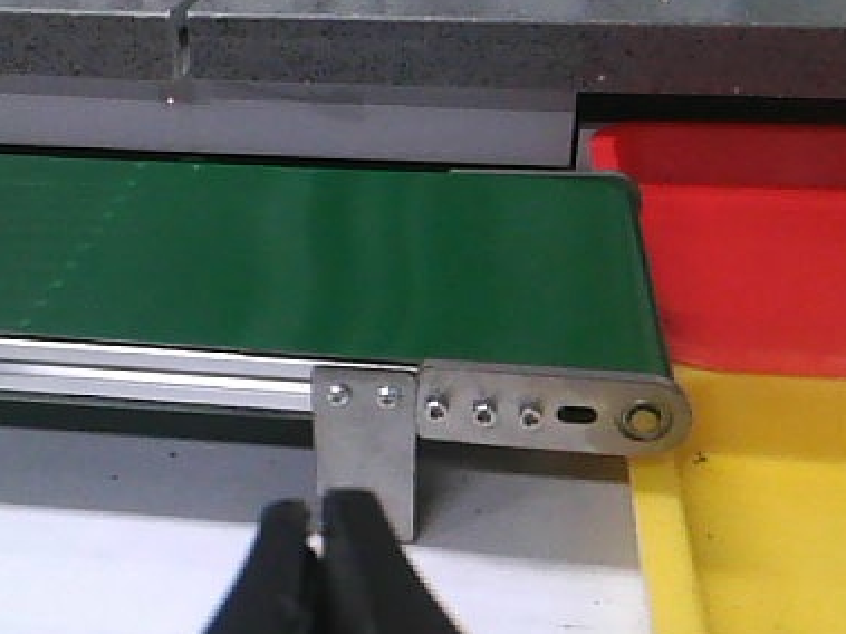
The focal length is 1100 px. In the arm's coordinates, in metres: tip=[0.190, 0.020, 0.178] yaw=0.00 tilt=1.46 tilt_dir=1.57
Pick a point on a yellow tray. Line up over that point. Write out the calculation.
Yellow tray: at (835, 532)
Where the gripper would land: below the picture
Error right in the picture ~ 0.159 m
Error up in the picture ~ 0.198 m
Picture right, in the arm's axes = (cos(yaw), sin(yaw)) = (cos(0.00), sin(0.00)) = (1.000, 0.000)
Picture up, in the arm's axes = (-sin(yaw), cos(yaw)) = (0.000, 1.000)
Move = error right * picture right + error up * picture up = 0.159 * (1.000, 0.000) + 0.198 * (0.000, 1.000) = (0.159, 0.198) m
Goal = tip + move = (0.190, 0.020) + (0.159, 0.198) = (0.349, 0.218) m
Length of the move = sqrt(0.159**2 + 0.198**2) = 0.254 m
Already lined up (within 0.02 m)? 0.254 >= 0.02, so no
